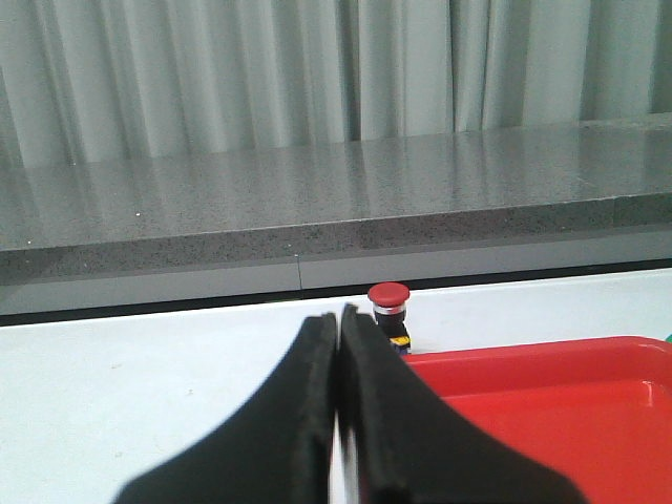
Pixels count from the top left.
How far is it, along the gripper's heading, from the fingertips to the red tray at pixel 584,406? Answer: 239 millimeters
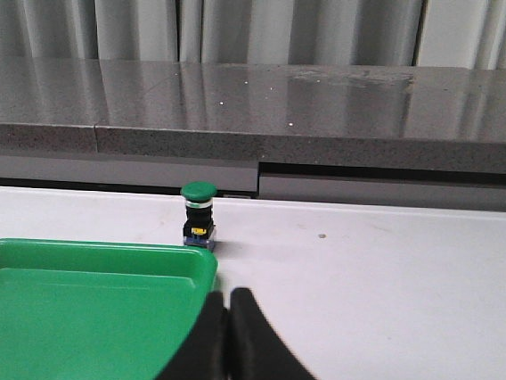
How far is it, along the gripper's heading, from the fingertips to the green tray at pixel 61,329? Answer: 217 millimeters
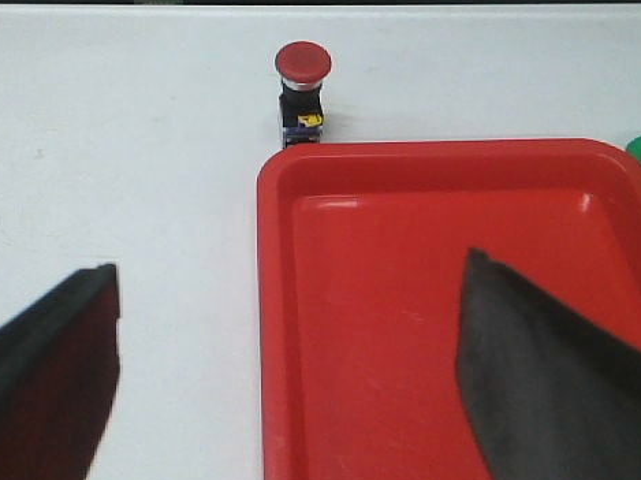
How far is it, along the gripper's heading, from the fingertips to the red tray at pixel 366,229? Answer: 311 millimeters
